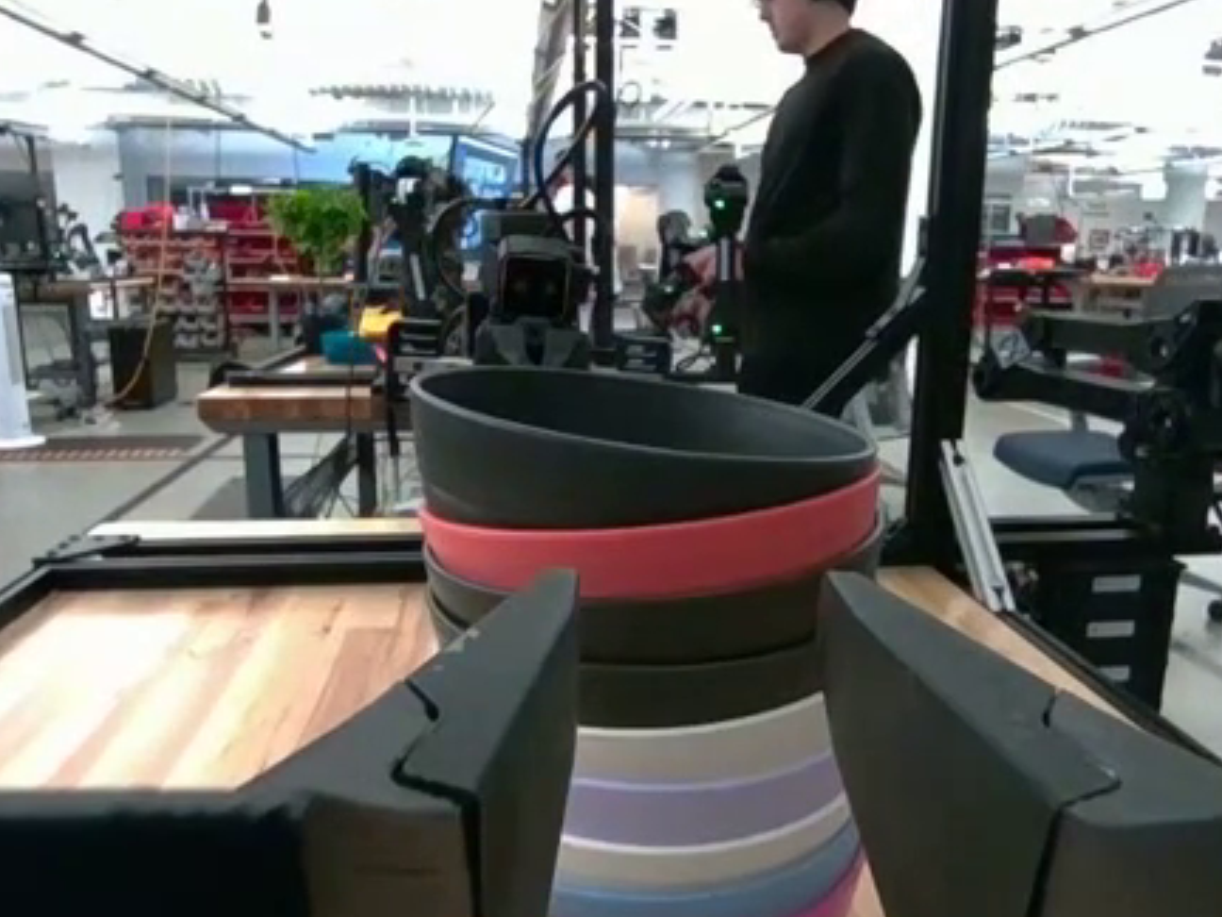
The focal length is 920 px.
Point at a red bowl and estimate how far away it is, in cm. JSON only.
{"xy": [697, 558], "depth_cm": 23.9}
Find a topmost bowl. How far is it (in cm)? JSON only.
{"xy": [558, 448], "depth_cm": 23.8}
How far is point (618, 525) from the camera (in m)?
0.238
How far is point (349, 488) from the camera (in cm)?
263.6
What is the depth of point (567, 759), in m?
0.097
